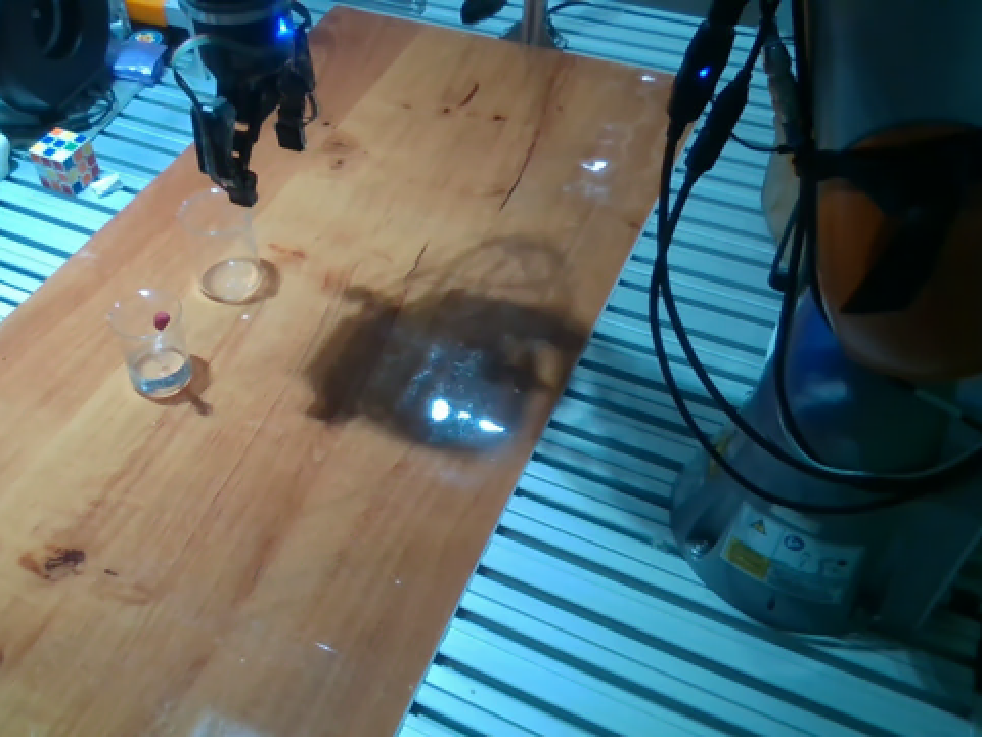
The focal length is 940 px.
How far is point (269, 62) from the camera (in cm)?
72.3
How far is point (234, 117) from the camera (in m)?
0.767
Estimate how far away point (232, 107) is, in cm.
74.2
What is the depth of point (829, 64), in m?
0.479
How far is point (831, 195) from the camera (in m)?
0.497
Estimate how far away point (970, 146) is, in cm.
45.0
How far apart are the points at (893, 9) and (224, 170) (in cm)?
48.2
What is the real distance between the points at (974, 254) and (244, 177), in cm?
53.1
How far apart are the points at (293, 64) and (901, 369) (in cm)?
54.3
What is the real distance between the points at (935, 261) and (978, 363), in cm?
6.2
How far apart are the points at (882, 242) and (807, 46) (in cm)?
11.1
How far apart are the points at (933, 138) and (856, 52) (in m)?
0.056
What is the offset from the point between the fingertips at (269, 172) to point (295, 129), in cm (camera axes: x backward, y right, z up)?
-0.8, 2.3, 4.0
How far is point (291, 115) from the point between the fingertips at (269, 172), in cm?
5.5
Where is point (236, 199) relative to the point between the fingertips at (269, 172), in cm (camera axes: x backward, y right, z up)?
4.2, -2.2, -3.1
